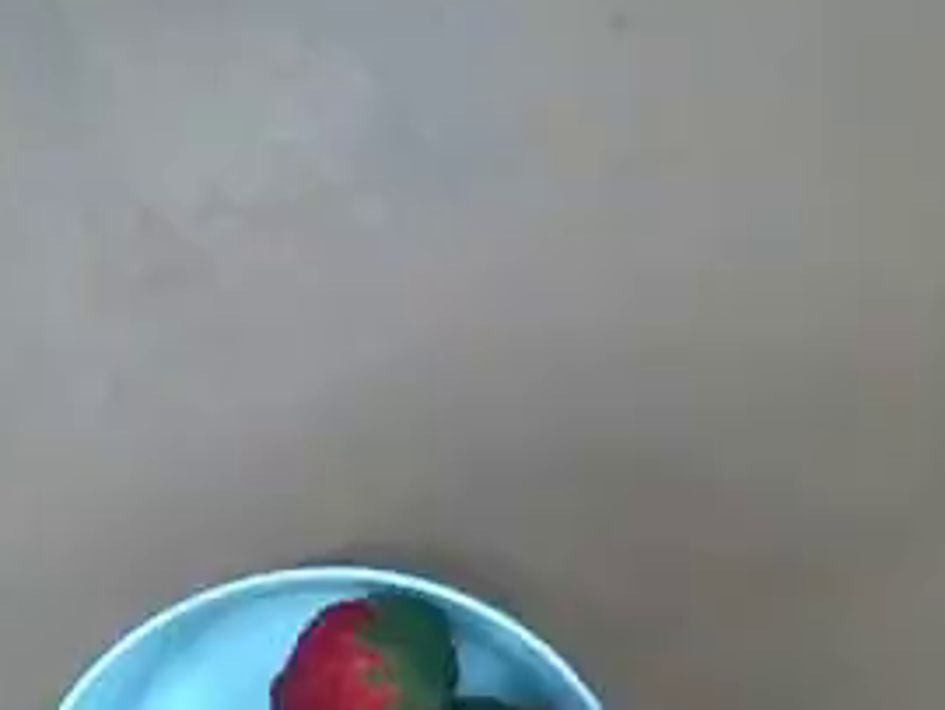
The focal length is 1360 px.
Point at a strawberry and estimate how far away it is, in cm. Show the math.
Pixel: (365, 680)
Endpoints: (301, 634), (445, 706)
Span in the image = sqrt((445 - 301)^2 + (706 - 634)^2) = 161 px
Actual span: about 3.2 cm
Depth = focal length * actual span / span in the image = 1360 * 3.2 / 161 = 27.0 cm
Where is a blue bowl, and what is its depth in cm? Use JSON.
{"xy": [173, 697], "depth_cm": 28.2}
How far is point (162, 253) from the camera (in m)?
0.28
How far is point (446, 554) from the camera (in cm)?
29.3
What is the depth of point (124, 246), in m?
0.28
